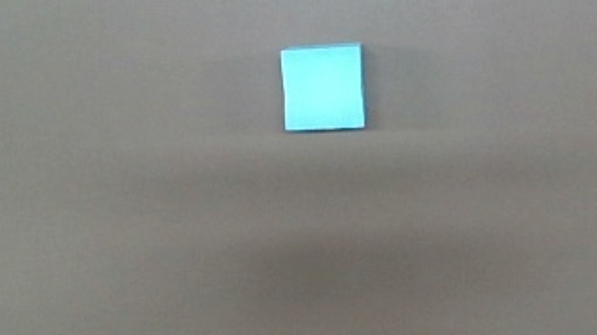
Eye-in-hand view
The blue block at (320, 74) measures 6.1 cm across.
